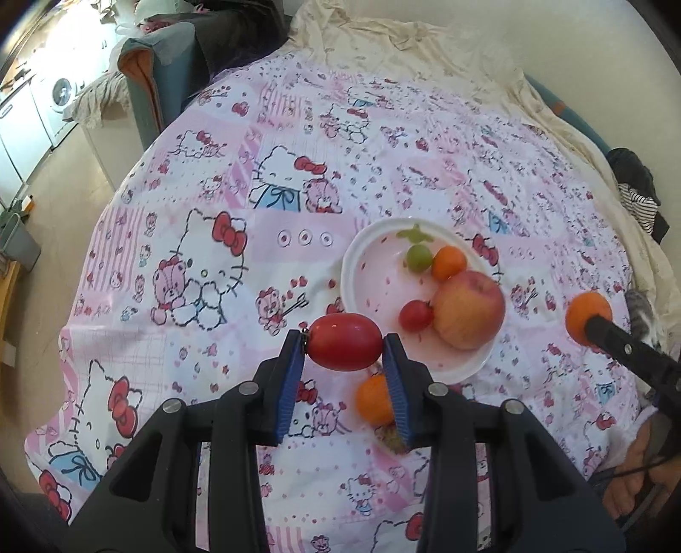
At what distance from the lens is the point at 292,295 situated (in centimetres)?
25.0

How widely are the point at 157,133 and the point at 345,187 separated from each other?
0.343 m

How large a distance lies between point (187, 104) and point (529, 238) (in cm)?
64.8

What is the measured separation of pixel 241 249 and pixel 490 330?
26.0 centimetres

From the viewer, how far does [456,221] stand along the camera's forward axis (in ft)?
1.113

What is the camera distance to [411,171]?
1.251 feet

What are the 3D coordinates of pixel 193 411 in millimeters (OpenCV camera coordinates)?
(-49, 46, 67)

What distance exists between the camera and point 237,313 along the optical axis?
0.232 m

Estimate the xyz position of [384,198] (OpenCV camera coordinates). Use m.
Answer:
(0.056, -0.097, 0.332)

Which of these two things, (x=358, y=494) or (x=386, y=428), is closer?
(x=358, y=494)

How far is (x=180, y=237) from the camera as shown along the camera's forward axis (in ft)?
0.770

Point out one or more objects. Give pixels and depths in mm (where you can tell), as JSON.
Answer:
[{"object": "small round tomato", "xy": [415, 316], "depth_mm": 250}, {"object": "green fruit", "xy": [418, 257], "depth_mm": 289}, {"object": "white plate", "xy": [362, 294], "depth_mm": 269}, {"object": "cream sheet", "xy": [426, 47]}, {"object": "pink cartoon-print cloth", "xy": [213, 255], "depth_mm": 242}, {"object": "oval red tomato", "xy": [344, 348], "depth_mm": 108}]

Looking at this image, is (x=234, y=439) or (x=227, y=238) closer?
(x=234, y=439)

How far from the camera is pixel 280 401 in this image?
0.075m

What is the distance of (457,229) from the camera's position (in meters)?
0.329

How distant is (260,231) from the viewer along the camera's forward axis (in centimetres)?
25.9

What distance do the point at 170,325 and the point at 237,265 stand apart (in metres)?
0.090

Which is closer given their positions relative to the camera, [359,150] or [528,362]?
[528,362]
